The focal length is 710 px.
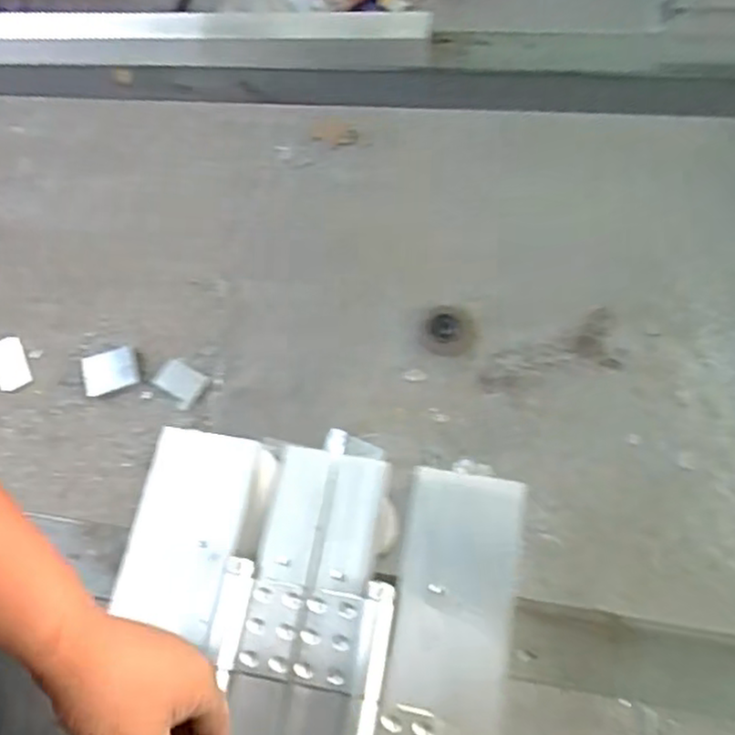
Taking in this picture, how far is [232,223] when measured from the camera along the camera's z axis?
4.912ft

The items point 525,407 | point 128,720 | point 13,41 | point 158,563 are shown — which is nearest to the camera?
point 128,720

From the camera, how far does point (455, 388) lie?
1281 millimetres

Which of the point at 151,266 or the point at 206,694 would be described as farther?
the point at 151,266

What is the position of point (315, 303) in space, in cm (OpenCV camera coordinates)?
(-10.5, -12.9, 141.5)

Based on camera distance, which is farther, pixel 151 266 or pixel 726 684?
pixel 151 266

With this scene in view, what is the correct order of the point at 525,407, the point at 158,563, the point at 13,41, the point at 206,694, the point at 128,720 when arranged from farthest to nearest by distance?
the point at 525,407 > the point at 13,41 > the point at 158,563 > the point at 206,694 > the point at 128,720

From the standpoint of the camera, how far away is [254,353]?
4.411ft

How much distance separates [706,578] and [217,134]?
1.268 m

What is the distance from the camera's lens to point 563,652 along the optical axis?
69.4cm

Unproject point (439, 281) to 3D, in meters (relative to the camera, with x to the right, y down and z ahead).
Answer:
(0.141, -0.168, 1.377)

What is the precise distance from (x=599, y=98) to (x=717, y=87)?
6.50 inches

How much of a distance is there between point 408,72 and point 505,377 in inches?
22.11

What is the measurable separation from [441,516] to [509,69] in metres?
0.695

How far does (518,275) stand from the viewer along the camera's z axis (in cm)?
135.9

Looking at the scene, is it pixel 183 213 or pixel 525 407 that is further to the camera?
pixel 183 213

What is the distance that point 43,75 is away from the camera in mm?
1105

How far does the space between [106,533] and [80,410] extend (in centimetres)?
59.1

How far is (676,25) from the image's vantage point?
3.127 feet

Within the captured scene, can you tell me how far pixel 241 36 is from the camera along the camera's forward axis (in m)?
1.001

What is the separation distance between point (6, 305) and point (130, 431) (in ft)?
1.281

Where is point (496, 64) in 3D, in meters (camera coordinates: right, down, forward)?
(0.187, -0.439, 1.023)

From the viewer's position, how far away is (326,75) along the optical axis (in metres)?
1.063
